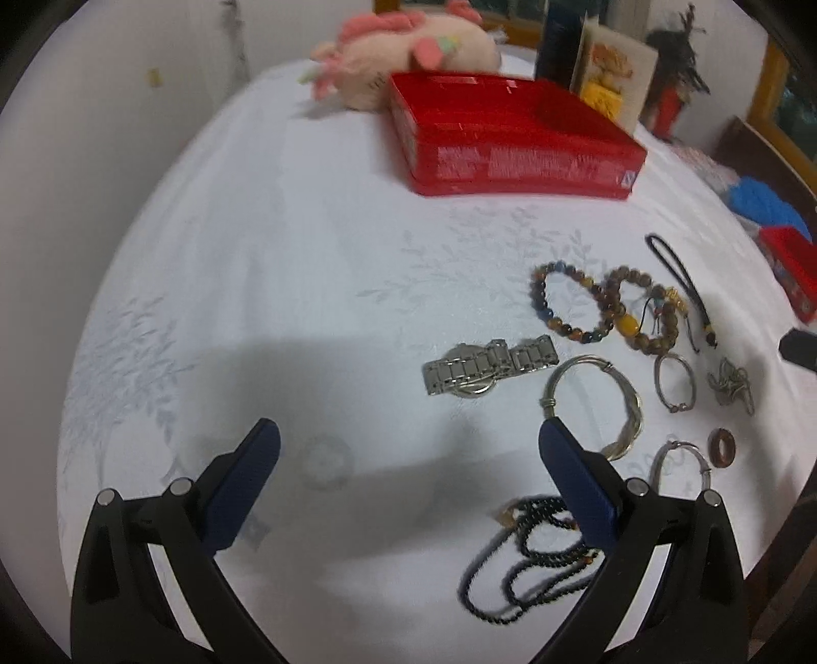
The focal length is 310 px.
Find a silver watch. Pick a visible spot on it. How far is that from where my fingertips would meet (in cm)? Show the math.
Where the fingertips would meet: pixel (409, 418), depth ≈ 13.1 cm
Silver watch: pixel (485, 368), depth ≈ 17.2 cm
Ahead = object depth − fingertip depth = 17.2 − 13.1 = 4.1 cm
Right of the fingertips ≈ 4.3 cm
Down from the fingertips ≈ -1.7 cm
Distance = √(ahead² + right² + down²) = √(4.1² + 4.3² + (-1.7)²) = 6.2 cm
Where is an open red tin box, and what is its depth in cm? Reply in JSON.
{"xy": [511, 138], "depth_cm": 20.5}
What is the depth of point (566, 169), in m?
0.23
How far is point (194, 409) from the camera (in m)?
0.16
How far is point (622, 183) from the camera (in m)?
0.24
